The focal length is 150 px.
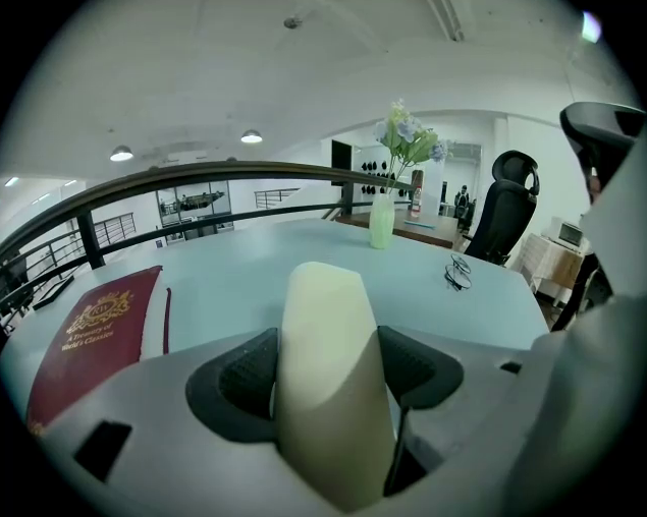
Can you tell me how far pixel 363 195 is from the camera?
4.386 m

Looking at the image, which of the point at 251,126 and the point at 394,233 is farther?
the point at 251,126

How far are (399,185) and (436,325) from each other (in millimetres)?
1730

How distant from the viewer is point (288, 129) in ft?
10.360

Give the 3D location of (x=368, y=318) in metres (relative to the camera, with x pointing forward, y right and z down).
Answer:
(0.095, 0.029, 0.039)

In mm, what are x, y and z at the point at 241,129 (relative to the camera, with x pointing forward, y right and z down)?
(3249, -2317, -3634)

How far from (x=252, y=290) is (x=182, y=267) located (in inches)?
8.09

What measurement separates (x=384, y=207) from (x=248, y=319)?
0.313 meters

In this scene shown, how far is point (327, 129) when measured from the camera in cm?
251.2

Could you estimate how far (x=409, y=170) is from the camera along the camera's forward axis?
333.0cm

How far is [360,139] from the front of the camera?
3751 mm

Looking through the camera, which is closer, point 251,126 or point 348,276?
point 348,276

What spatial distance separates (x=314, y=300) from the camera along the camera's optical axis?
0.099 metres

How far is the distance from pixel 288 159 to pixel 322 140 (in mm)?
1334

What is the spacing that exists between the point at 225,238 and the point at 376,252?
0.442 meters

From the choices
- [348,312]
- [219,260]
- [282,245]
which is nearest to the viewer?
[348,312]

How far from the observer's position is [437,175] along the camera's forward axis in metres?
3.013

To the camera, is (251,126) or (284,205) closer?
(284,205)

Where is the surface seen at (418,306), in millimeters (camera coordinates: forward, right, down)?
(167, 116, 60)

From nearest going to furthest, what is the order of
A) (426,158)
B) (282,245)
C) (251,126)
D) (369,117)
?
(426,158)
(282,245)
(369,117)
(251,126)

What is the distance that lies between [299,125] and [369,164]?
2266mm

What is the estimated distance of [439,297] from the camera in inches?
7.03

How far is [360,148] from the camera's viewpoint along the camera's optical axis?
3.955 metres
